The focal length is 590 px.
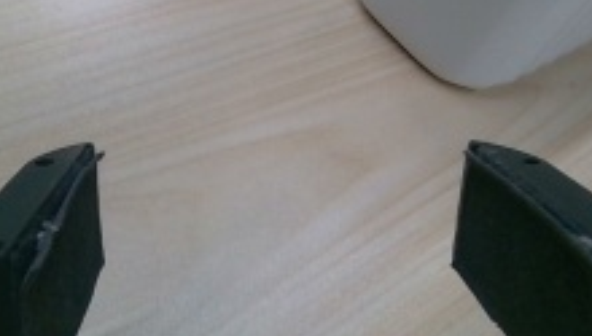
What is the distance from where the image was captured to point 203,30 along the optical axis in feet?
0.65

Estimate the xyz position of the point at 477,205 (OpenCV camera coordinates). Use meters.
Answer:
(0.029, 0.006, 0.098)

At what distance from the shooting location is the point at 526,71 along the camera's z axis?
21.1 centimetres

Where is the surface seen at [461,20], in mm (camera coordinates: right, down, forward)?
(52, -47, 190)

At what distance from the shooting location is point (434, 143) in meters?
0.20

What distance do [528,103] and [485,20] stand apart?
0.148 feet

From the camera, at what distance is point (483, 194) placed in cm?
9.7

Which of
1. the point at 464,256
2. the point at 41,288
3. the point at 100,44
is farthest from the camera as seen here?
the point at 100,44

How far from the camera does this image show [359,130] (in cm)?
19.1

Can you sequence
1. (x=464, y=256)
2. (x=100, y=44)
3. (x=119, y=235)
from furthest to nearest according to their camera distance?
(x=100, y=44) → (x=119, y=235) → (x=464, y=256)

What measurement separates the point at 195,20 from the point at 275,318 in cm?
10.8

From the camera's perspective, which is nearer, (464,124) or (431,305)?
(431,305)

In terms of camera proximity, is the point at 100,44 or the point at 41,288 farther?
the point at 100,44

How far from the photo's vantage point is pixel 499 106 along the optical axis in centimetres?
21.2

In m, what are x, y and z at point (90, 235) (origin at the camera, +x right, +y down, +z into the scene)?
(-0.033, 0.011, 0.092)

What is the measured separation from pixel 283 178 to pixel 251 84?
3.6 cm

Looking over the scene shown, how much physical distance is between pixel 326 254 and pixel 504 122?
0.283ft

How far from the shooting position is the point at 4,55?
0.567ft

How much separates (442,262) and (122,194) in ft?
0.30

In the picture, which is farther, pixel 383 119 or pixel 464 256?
pixel 383 119

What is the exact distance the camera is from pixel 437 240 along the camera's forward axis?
175mm

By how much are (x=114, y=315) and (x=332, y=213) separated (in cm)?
6.7

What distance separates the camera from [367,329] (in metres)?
0.15
